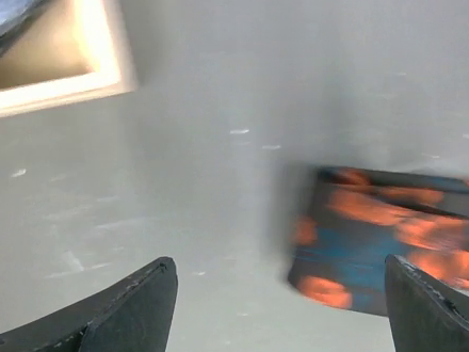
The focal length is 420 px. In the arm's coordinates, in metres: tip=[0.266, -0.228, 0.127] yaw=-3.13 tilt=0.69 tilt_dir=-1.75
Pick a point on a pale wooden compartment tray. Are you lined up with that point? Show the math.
Pale wooden compartment tray: at (73, 59)
Where the gripper would land if lowered straight down: (254, 208)
Gap right in the picture ≈ -0.097 m
Gap up in the picture ≈ 0.087 m
Picture right, in the arm's axes = (cos(yaw), sin(yaw)) = (cos(-3.13), sin(-3.13)) = (-1.000, -0.012)
Picture up, in the arm's axes = (-sin(yaw), cos(yaw)) = (0.012, -1.000)
Move = gap right · picture right + gap up · picture up = -0.097 · (-1.000, -0.012) + 0.087 · (0.012, -1.000) = (0.098, -0.086) m
New position = tip + move = (0.266, -0.228) + (0.098, -0.086) = (0.364, -0.314) m
Length of the move = √(0.098² + (-0.086)²) = 0.130 m
Lined up (within 0.02 m)? 0.130 ≥ 0.02, so no
